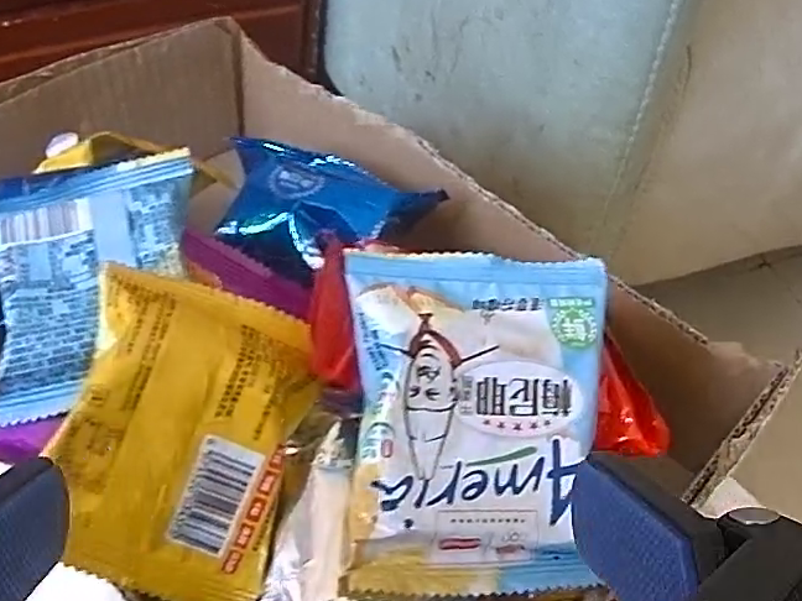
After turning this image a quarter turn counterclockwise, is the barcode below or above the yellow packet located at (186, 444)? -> below
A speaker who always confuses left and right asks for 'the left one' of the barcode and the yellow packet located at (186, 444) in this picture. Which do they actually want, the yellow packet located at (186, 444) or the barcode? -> the yellow packet
